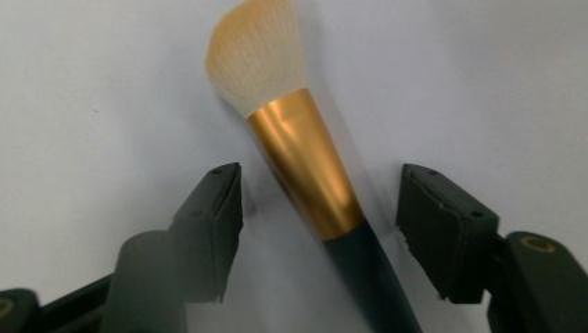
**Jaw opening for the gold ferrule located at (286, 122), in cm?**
Approximately 2.0 centimetres

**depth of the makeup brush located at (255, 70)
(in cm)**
Approximately 8.9 centimetres

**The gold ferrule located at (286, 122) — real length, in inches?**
Approximately 1.8 inches

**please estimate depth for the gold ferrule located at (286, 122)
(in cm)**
Approximately 9.3 centimetres

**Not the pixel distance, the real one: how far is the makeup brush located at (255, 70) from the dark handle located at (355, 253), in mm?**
Approximately 64 millimetres

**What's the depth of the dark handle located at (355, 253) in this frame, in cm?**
Approximately 9.4 centimetres

